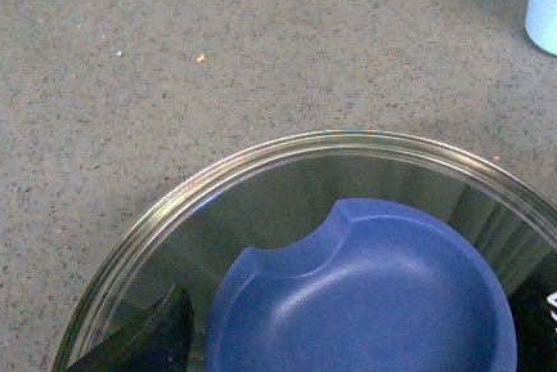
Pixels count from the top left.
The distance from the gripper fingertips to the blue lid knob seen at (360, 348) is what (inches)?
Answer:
0.4
